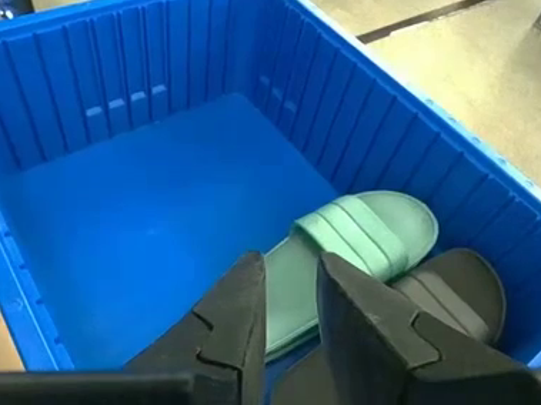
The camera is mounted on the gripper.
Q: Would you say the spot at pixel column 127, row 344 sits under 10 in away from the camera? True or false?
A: false
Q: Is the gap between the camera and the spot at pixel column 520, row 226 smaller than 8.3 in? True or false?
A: false
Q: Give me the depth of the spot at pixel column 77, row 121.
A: roughly 23.5 in
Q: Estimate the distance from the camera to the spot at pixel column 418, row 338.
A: roughly 2.7 in
